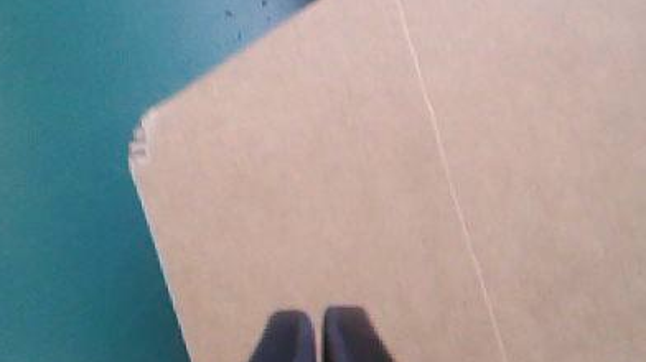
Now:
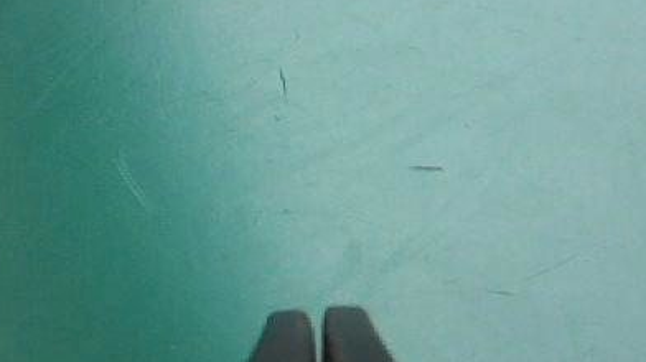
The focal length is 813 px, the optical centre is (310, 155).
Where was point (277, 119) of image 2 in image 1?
hidden
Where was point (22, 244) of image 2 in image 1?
out of view
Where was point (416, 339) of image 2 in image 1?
out of view
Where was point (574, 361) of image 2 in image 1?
out of view
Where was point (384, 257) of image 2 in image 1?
out of view
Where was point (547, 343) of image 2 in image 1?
out of view
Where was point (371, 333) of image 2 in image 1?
on the gripper
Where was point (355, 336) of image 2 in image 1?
on the gripper
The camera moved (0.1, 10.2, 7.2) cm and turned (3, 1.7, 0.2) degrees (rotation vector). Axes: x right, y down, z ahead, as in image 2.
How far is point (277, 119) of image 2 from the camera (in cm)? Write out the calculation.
Match in image 1: hidden, so can't triangulate
Depth ~ 24.1 cm
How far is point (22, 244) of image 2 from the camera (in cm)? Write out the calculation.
Match in image 1: out of view, so can't triangulate
Depth ~ 23.1 cm
